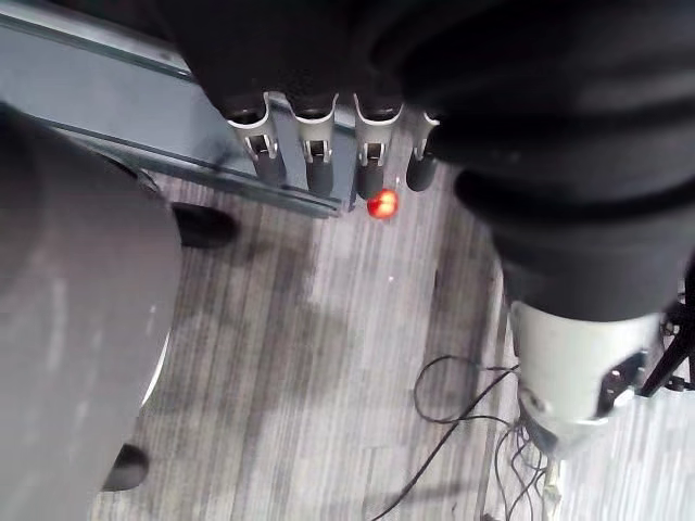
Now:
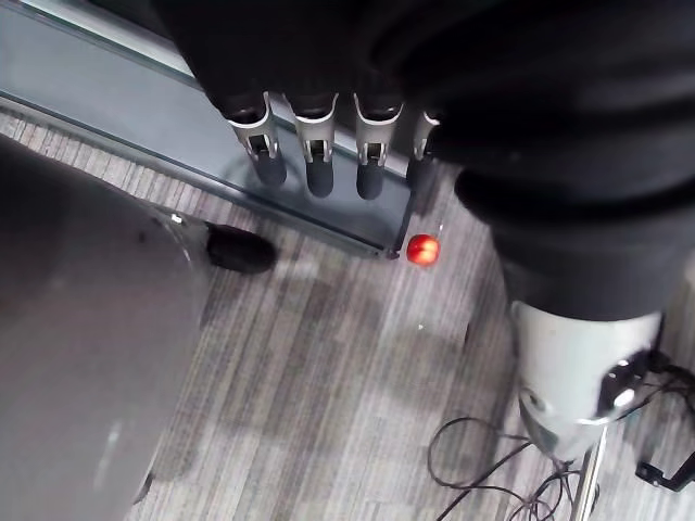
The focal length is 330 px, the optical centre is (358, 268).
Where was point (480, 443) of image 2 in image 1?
[462, 378]
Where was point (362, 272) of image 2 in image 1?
[325, 233]
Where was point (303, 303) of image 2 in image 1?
[272, 270]
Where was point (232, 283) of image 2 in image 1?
[197, 261]
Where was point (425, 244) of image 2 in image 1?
[383, 197]
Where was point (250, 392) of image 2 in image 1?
[233, 363]
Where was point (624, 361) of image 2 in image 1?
on the gripper
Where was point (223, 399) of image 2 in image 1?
[207, 374]
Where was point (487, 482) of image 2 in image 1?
[473, 413]
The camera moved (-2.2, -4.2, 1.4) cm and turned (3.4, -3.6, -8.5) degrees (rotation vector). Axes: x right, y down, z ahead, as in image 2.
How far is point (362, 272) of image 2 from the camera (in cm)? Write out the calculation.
In image 1: (325, 233)
Lens distortion: small
Corrected for the turn = (325, 233) rotated by (-3.4, 3.6, 8.5) degrees = (350, 250)
Parallax in y = 250 - 272 = -22 px
Pixels from centre = 250 - 268 = -18 px
Depth = (focal length * move down - pixels from centre * move ahead) / parallax = (330 * (-4.2) - (-18) * 1.4) / (-22) = (-1386 - (-25.2)) / (-22) = -1360.8 / (-22) = 61.9 cm
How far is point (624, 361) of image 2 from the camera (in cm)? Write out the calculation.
In image 1: it moves with the camera, so can't triangulate
Depth by eye ≈ 9.4 cm
